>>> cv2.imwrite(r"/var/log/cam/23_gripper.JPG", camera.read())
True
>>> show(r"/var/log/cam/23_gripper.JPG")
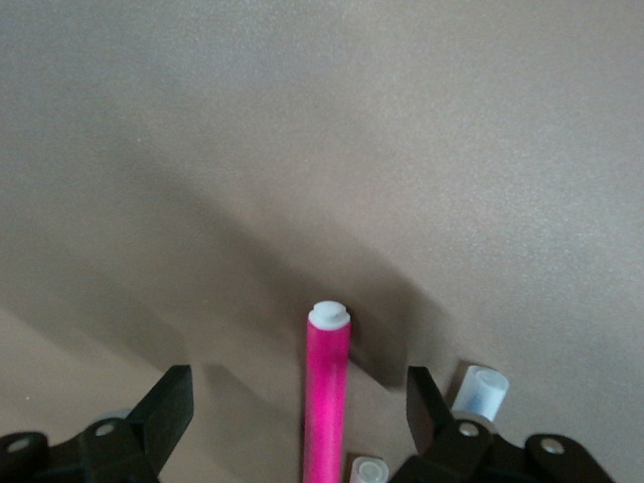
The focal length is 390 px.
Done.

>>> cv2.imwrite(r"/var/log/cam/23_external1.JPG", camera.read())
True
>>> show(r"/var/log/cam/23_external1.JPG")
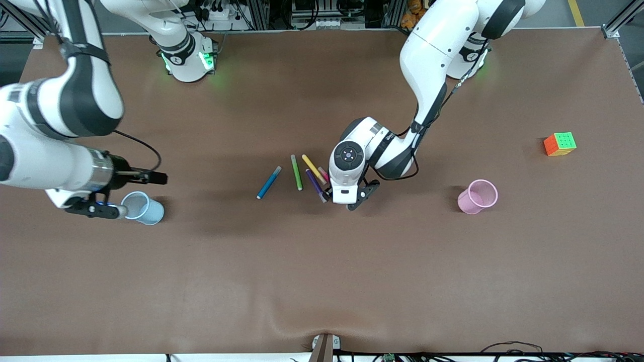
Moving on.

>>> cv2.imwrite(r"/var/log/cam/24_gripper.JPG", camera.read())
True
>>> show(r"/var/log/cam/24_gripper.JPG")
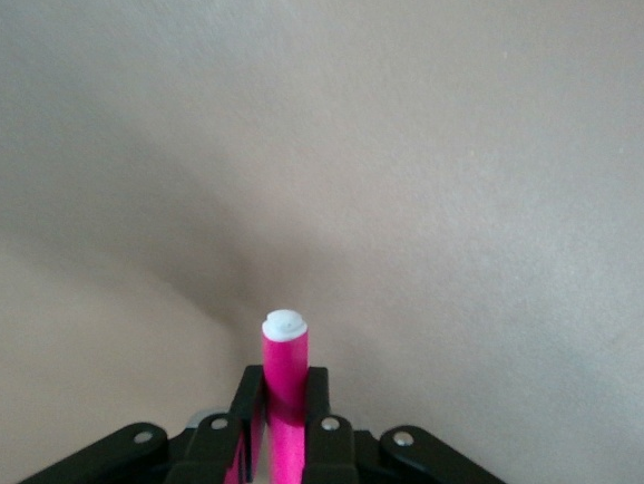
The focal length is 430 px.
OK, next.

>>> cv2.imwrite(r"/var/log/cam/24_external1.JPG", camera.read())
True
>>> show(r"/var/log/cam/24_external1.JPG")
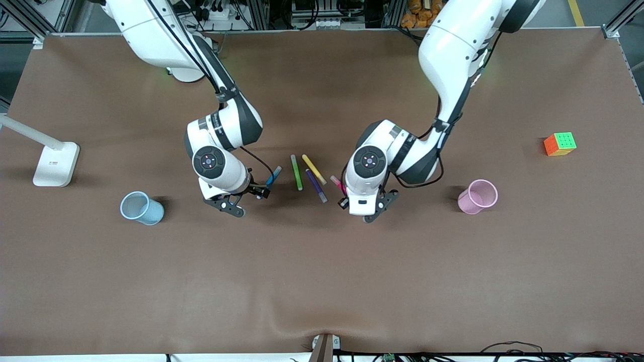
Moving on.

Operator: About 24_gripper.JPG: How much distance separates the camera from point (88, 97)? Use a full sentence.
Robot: Point (88, 97) is at a depth of 18.7 cm.
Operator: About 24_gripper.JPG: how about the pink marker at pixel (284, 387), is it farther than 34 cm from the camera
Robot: no
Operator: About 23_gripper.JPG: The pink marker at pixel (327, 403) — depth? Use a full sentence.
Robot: The distance from the camera to the pink marker at pixel (327, 403) comes out to 14.8 cm.
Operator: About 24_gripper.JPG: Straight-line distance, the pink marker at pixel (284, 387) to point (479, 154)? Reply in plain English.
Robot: Straight-line distance, the pink marker at pixel (284, 387) to point (479, 154): 12.6 cm.
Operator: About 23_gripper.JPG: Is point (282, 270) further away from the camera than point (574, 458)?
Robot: yes
